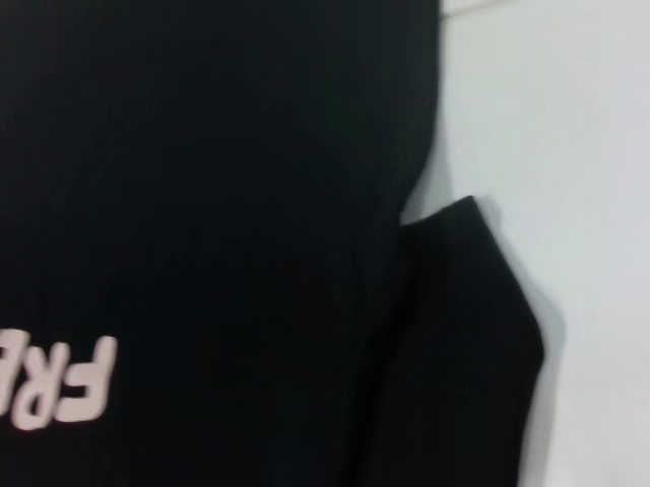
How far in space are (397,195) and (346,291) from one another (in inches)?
2.20

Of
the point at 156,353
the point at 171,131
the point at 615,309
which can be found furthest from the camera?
the point at 171,131

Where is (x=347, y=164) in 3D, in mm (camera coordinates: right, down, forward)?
(9, -43, 335)

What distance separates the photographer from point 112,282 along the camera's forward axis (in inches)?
14.91

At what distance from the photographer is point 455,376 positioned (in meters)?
0.261

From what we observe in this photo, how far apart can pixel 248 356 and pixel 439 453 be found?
109 mm

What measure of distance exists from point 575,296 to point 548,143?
7.6 centimetres

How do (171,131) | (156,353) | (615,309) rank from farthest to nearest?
(171,131), (156,353), (615,309)

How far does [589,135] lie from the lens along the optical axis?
279 millimetres

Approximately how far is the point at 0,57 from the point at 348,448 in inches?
19.56

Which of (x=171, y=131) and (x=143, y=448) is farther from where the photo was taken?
(x=171, y=131)

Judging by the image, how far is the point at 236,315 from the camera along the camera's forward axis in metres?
0.327

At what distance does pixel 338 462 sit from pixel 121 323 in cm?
16.4

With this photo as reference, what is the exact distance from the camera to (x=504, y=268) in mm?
270

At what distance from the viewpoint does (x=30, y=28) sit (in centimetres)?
55.8

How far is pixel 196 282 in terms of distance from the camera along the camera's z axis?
1.143ft

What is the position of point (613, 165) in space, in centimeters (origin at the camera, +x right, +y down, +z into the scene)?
(12.2, -3.4, 26.8)

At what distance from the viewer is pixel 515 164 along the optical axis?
0.289 metres

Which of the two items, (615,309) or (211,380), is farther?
(211,380)

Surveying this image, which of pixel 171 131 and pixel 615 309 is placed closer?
pixel 615 309

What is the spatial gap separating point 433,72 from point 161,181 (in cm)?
18.3

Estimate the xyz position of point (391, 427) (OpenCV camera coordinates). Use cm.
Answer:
(2.6, 7.9, 26.5)

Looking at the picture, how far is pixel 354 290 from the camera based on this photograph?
29.9 cm
